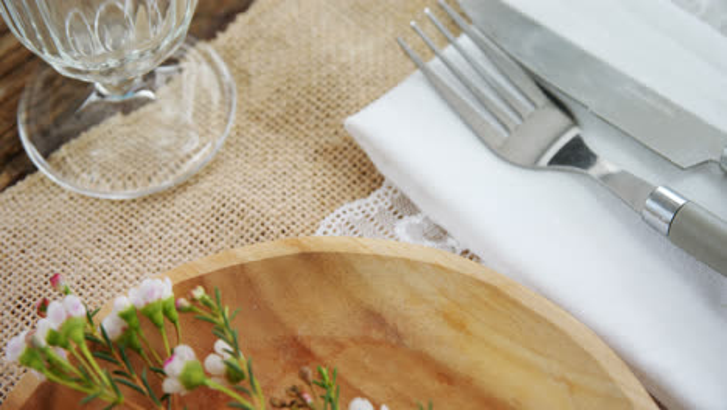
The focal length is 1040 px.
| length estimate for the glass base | 7.4 cm |
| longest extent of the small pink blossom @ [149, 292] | 1.1 cm |
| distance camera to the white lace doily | 33.7 cm |
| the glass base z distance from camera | 35.7 cm |
